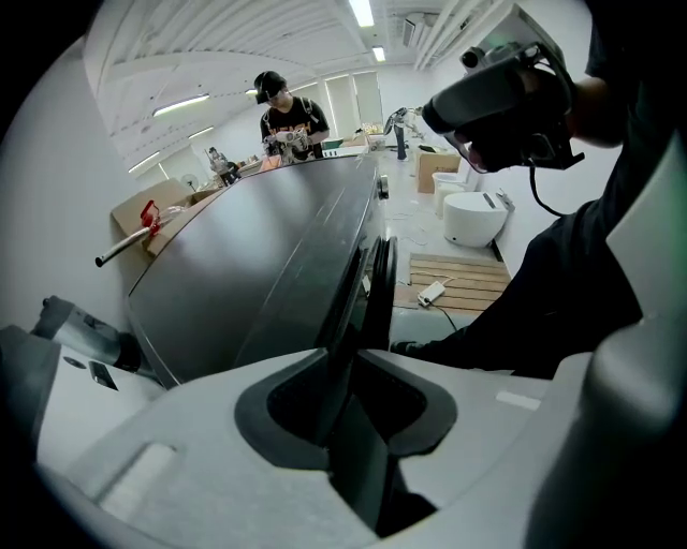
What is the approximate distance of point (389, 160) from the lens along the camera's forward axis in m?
3.78

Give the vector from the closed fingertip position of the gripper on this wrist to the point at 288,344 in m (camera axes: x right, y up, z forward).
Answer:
(-0.051, -0.005, 0.010)

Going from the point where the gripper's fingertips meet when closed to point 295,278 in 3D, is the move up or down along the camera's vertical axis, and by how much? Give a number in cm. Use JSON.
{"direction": "up", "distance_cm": 4.7}

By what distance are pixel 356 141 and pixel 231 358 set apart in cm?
524.5

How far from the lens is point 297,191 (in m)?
0.30

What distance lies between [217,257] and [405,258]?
5.324ft

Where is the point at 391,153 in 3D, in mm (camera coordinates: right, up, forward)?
(1468, 3552, 4132)

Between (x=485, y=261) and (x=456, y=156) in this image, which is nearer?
(x=485, y=261)

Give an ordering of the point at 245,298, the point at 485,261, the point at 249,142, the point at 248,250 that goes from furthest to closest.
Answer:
the point at 249,142 > the point at 485,261 > the point at 248,250 > the point at 245,298

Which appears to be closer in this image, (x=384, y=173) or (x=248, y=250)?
(x=248, y=250)

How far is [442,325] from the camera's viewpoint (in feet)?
3.02

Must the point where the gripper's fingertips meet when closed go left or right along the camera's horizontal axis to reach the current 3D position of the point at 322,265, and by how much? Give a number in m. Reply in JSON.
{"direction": "left", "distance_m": 0.028}

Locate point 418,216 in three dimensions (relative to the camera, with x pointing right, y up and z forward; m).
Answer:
(1.057, 0.779, 2.079)

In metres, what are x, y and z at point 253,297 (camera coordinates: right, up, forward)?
(-0.091, -0.027, 0.154)

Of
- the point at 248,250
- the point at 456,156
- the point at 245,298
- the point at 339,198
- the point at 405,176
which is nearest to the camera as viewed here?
the point at 245,298

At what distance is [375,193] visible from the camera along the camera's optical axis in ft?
0.87

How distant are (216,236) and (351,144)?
490.2 centimetres

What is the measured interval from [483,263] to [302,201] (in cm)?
180.8

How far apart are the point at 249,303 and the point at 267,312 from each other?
0.090 feet

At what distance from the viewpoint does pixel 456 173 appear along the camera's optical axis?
6.404 feet

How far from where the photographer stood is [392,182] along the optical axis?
2.85 metres

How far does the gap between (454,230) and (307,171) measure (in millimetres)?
1705

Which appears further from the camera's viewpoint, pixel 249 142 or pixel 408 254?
pixel 249 142

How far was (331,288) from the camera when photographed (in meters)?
0.15

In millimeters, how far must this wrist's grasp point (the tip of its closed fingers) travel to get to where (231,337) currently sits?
114

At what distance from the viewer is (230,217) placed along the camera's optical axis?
30.4cm

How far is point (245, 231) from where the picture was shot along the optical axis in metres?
0.25
